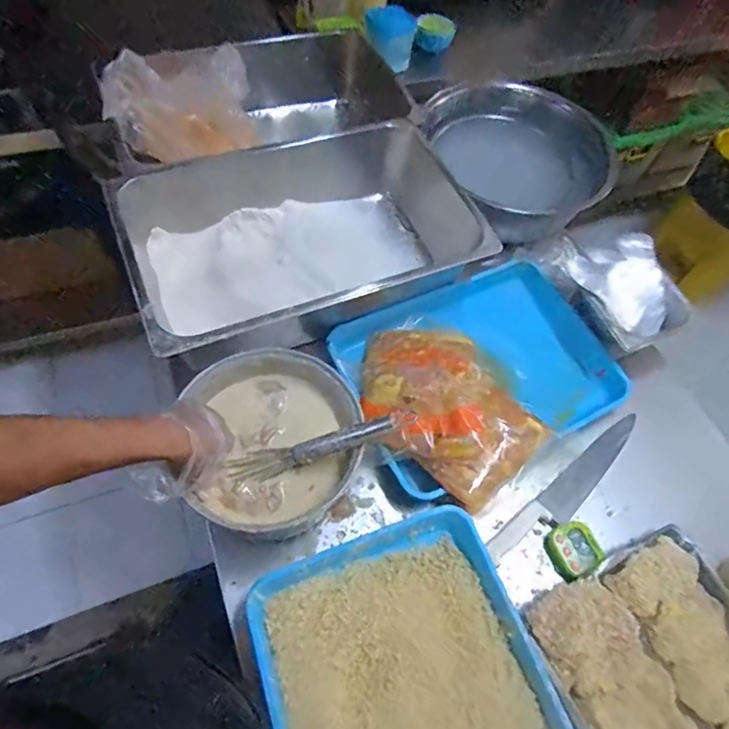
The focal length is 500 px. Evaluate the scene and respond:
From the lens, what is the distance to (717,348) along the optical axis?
187.2 centimetres

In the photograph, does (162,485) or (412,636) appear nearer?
(162,485)

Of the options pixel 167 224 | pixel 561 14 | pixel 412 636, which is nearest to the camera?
pixel 412 636

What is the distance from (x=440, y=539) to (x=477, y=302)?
39.6 centimetres

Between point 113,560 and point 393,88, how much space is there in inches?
40.78

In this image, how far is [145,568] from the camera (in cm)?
57.0

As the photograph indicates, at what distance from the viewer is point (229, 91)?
0.876 m

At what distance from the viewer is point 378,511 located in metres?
0.702

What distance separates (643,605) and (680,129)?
1655mm

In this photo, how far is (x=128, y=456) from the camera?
48.7 cm

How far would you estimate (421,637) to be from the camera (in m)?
0.608

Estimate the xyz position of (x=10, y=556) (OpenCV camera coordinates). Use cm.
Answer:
(-32.0, 17.4, 45.1)

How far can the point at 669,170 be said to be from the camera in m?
1.745

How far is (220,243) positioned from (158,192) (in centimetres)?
12.3

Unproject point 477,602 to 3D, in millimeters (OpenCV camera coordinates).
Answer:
(142, 300, 627)

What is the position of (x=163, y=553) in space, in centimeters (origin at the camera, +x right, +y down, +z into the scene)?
(-23.4, 22.0, 58.0)

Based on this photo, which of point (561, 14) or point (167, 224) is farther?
point (561, 14)

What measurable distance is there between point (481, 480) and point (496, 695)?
0.248 metres

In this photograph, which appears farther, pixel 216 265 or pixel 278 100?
pixel 278 100

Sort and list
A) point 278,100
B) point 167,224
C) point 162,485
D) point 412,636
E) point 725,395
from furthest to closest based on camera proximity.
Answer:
point 725,395 > point 278,100 > point 167,224 > point 412,636 > point 162,485

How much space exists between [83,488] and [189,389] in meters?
0.183

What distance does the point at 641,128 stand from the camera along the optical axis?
1.709 m

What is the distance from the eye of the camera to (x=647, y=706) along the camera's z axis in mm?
568
